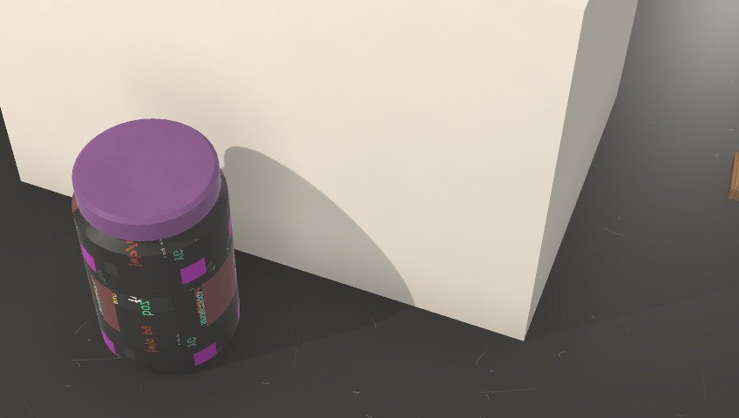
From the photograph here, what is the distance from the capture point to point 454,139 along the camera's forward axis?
57.0 cm

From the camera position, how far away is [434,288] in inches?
25.74

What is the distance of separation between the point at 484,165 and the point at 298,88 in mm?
93

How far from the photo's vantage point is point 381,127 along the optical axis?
0.582 metres

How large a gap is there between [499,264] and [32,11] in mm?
259

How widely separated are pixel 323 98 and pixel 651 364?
0.220m

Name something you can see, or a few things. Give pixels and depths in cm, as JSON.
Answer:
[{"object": "jar", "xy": [157, 243], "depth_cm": 56.6}]

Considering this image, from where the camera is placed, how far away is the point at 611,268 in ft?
2.264

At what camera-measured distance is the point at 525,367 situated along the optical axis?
64.6cm

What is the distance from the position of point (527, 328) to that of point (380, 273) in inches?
3.21

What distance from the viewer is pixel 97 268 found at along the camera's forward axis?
0.586 m

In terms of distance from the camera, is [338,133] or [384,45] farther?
[338,133]

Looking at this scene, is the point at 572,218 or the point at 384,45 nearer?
the point at 384,45

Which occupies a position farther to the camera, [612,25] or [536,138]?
[612,25]

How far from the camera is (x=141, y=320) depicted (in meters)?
0.602

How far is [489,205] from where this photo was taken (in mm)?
593

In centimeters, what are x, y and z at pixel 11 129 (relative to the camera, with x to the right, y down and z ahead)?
(-19.6, -4.4, 69.3)

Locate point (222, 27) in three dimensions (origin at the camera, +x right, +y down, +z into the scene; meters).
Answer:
(-0.067, -0.082, 0.574)
